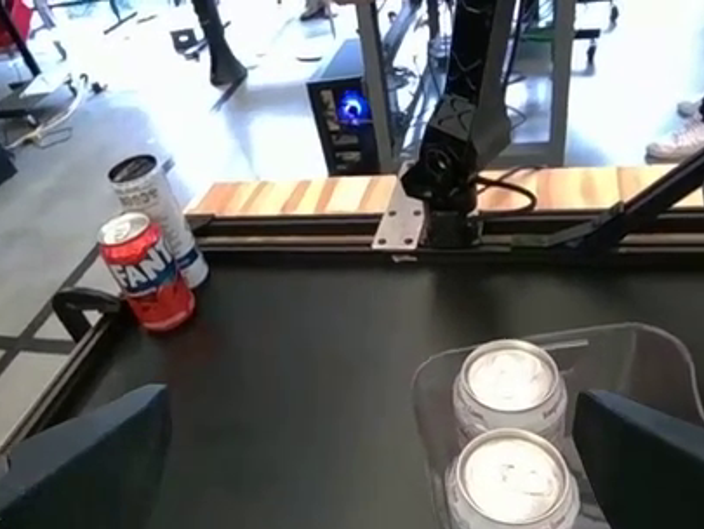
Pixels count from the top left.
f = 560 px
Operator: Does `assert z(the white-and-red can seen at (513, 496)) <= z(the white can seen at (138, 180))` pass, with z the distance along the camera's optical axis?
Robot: yes
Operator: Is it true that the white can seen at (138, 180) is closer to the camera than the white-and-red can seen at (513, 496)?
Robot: no
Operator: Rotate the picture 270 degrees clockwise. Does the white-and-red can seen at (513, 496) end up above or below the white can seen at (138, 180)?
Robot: above
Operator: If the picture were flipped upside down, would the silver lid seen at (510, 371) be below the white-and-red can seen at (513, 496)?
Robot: yes
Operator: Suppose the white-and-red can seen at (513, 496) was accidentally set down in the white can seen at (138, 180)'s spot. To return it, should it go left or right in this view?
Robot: right
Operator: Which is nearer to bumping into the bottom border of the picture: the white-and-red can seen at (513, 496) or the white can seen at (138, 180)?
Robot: the white-and-red can
